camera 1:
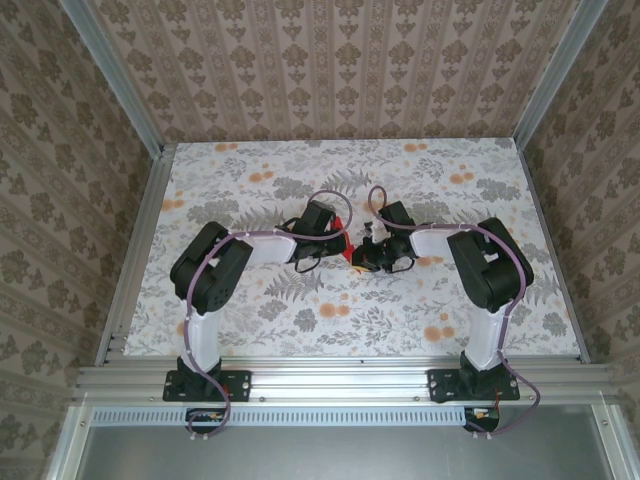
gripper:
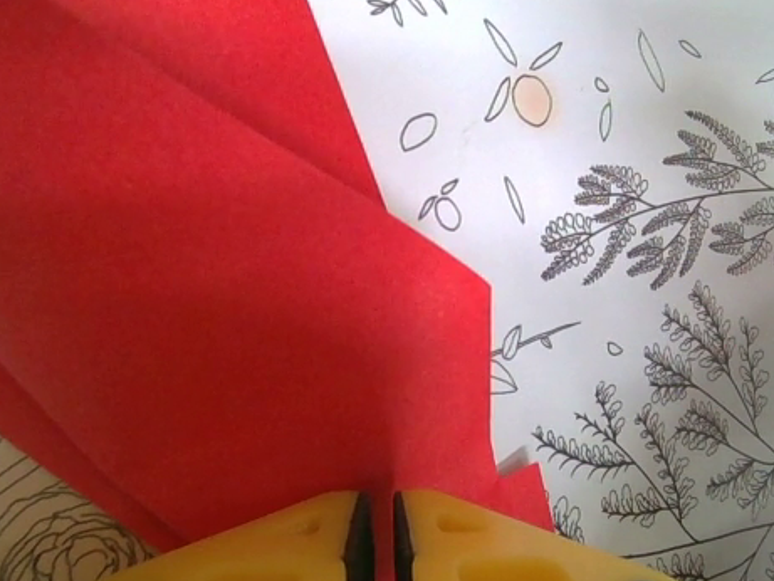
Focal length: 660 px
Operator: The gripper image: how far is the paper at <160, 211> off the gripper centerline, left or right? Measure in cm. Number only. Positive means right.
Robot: -2.6
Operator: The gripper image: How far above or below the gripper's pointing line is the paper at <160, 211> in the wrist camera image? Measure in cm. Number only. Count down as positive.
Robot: -4.5
